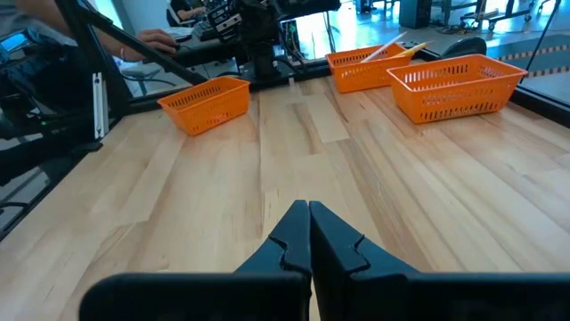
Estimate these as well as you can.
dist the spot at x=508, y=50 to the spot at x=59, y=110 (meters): 2.92
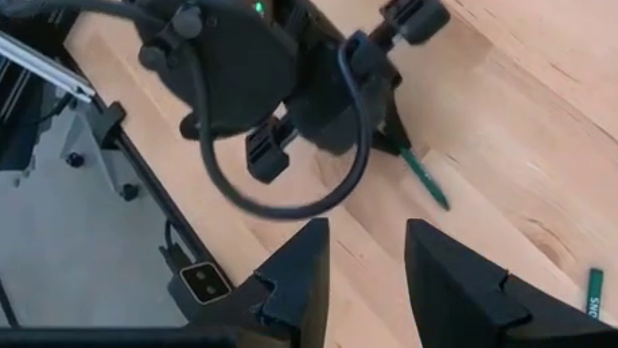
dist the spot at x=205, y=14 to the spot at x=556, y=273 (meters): 0.29
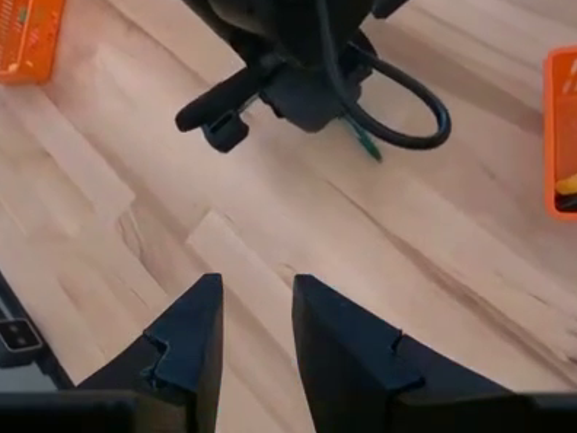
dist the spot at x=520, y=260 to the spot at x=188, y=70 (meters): 0.35
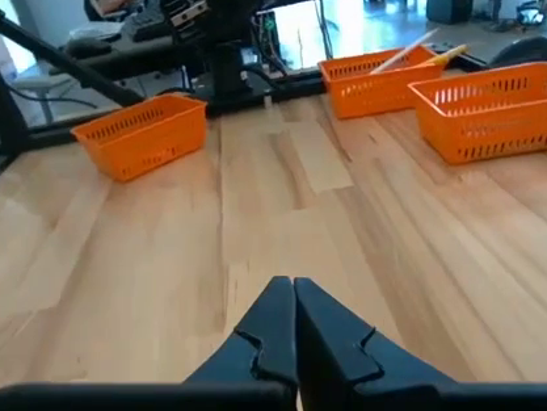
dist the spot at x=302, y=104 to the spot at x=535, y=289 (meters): 0.46
